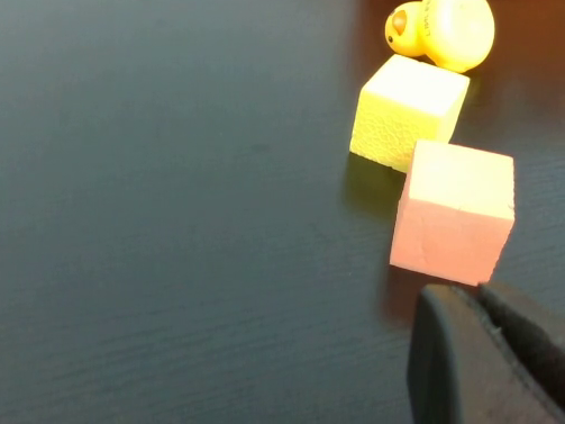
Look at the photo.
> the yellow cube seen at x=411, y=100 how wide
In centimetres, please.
about 4.3 centimetres
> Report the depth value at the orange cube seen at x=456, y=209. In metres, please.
about 0.224 metres
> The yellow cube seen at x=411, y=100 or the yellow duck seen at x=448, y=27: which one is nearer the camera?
the yellow cube
